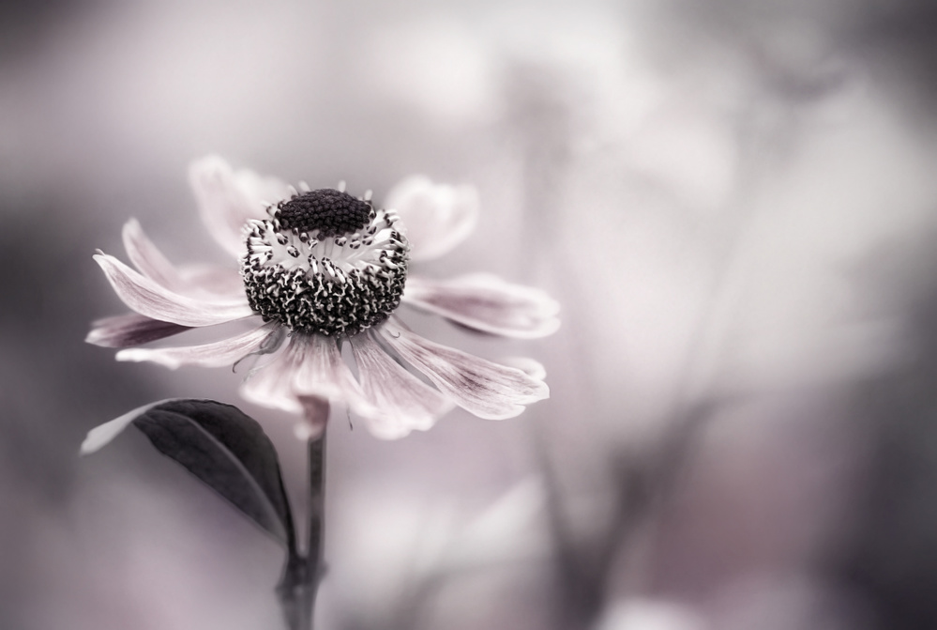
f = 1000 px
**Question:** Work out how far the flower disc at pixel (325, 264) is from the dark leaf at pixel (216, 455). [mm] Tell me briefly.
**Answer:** About 25 mm, straight-line.

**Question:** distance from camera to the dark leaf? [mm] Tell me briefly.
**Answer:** Approximately 98 mm.

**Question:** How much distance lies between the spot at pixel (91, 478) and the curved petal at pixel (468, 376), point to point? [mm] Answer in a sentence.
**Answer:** That's roughly 55 mm.

